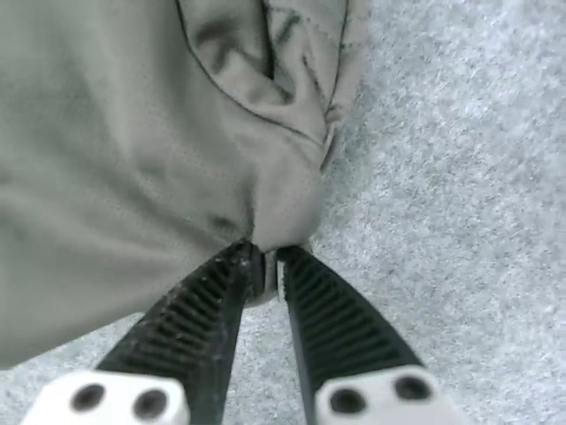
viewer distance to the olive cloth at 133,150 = 15.0 cm
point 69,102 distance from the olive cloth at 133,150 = 2.9 cm
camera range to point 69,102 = 14.8 cm
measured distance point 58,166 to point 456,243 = 16.7 cm
